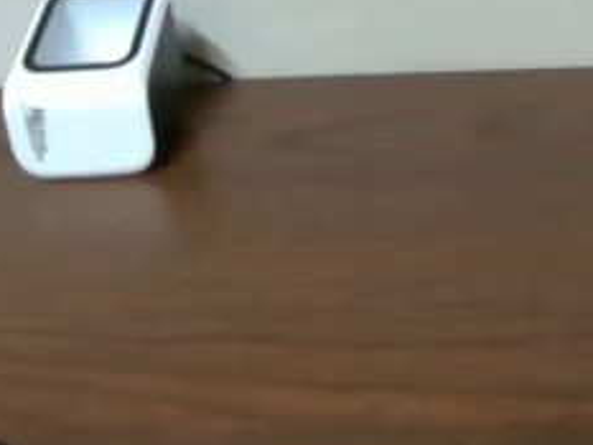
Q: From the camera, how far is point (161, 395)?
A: about 359 millimeters
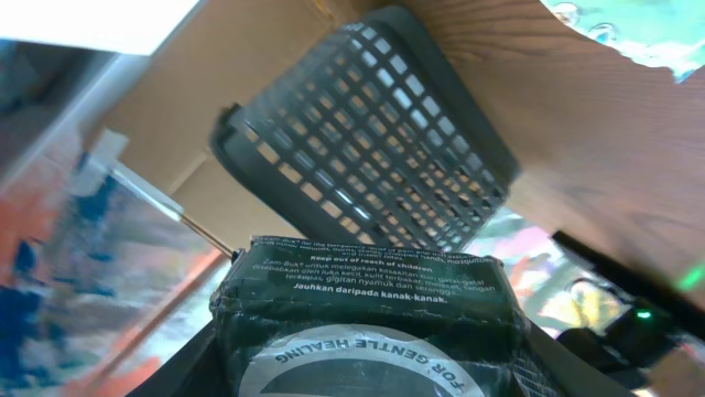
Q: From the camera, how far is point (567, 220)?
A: about 547 millimeters
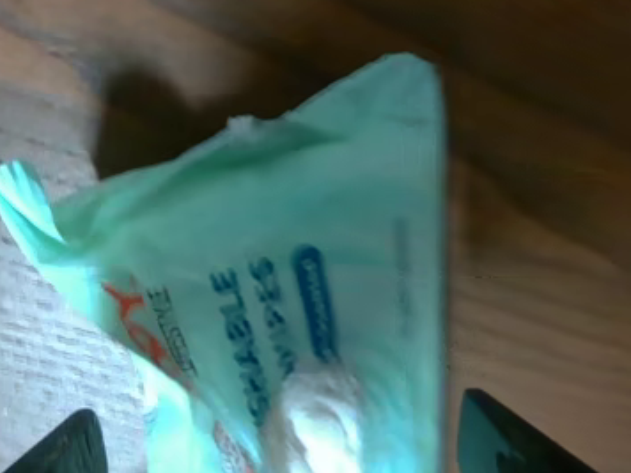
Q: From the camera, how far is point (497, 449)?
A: about 82 millimeters
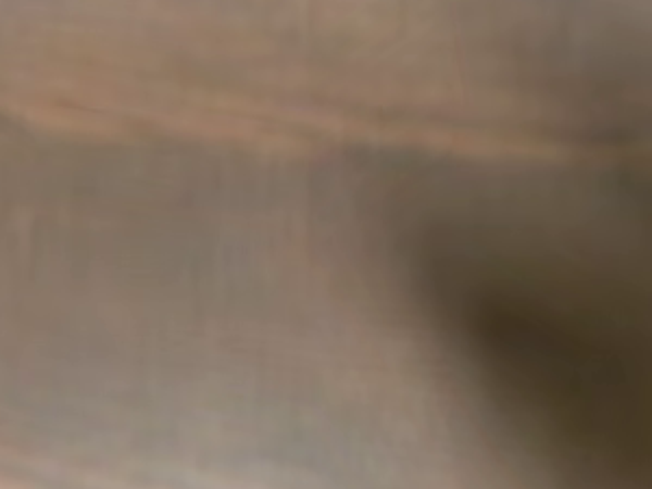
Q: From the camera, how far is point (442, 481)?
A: about 292 millimeters
